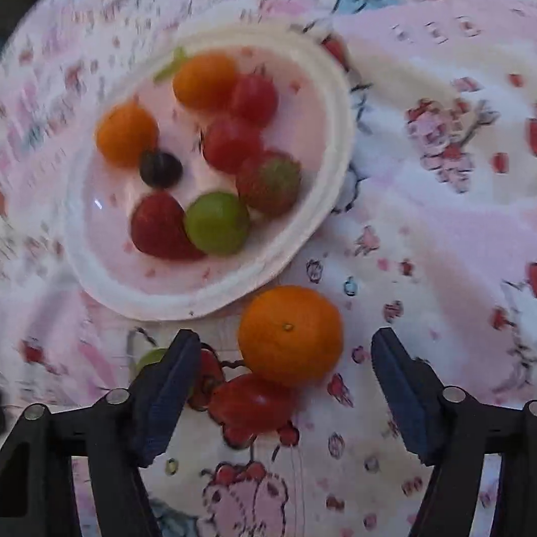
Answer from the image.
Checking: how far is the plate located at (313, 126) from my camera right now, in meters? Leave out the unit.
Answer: 0.16
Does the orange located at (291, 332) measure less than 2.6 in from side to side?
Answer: Yes.
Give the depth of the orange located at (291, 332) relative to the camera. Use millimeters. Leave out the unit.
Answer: 113
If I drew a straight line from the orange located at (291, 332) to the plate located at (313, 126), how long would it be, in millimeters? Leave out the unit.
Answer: 108
